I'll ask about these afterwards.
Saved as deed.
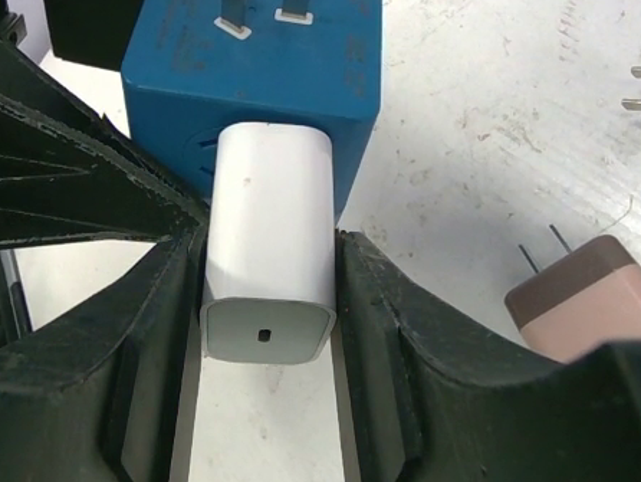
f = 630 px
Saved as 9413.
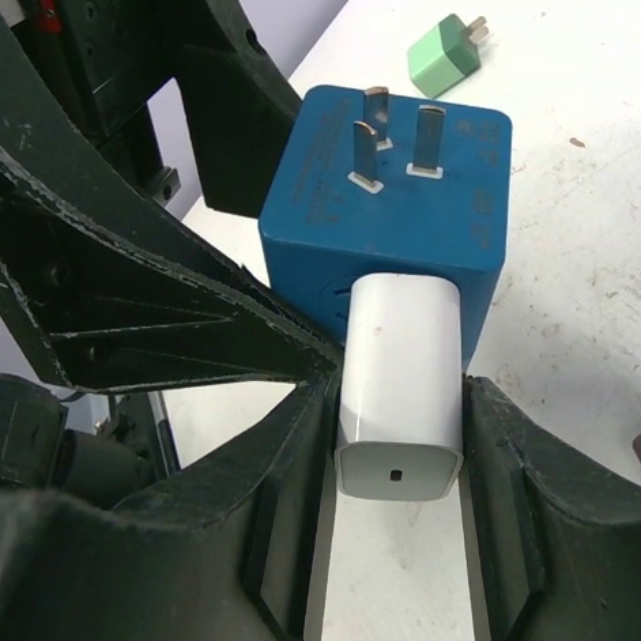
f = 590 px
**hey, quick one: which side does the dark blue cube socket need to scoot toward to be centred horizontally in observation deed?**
Right

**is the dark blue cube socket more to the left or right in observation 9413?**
Right

